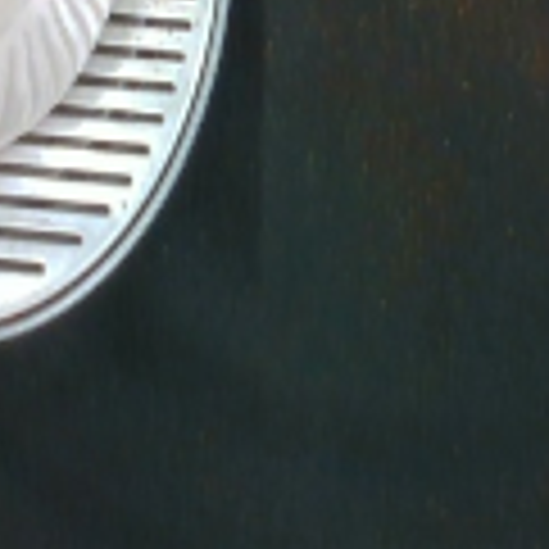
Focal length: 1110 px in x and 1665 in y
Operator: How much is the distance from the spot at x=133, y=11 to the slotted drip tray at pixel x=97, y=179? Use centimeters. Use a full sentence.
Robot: The straight-line distance between the spot at x=133, y=11 and the slotted drip tray at pixel x=97, y=179 is 3.1 cm.
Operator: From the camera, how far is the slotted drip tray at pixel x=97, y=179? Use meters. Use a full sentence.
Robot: The slotted drip tray at pixel x=97, y=179 lies at roughly 0.299 m from the camera.
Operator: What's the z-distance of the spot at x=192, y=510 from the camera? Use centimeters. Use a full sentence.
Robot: The range from the camera to the spot at x=192, y=510 is 31.8 cm.
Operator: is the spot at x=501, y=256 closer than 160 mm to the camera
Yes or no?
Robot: no
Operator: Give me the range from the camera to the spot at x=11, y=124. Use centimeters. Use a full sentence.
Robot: From where the picture was taken, the spot at x=11, y=124 is about 28.3 cm away.
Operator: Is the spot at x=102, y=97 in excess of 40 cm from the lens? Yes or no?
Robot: no
